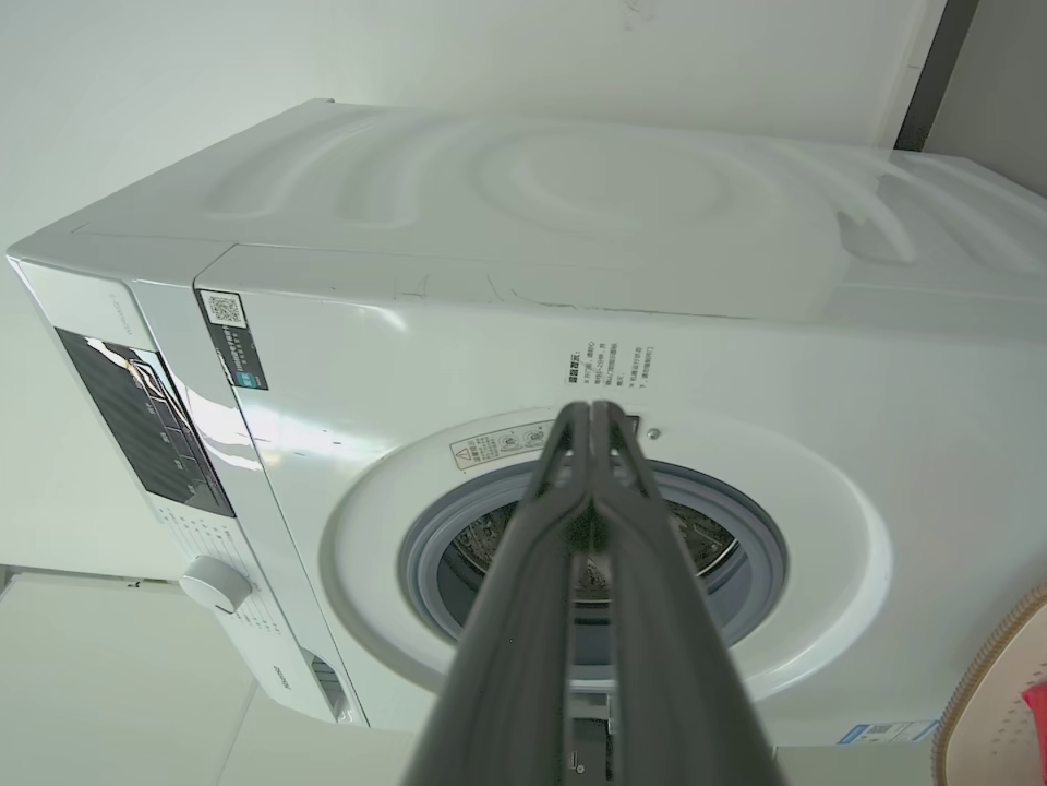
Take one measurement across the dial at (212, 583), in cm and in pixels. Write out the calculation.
True size ≈ 5.4 cm
Edges: (186, 568), (244, 601)
Apparent size = √((244 - 186)² + (601 - 568)²) = 67 px
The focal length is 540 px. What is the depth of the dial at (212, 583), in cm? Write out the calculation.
Depth = focal length · true size / apparent size = 540 · 5.4 / 67 = 43.5 cm
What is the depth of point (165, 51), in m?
0.73
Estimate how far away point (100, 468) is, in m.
1.17
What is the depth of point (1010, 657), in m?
0.44
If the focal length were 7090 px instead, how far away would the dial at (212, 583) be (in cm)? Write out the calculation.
Depth = focal length · true size / apparent size = 7090 · 5.4 / 67 = 571.4 cm
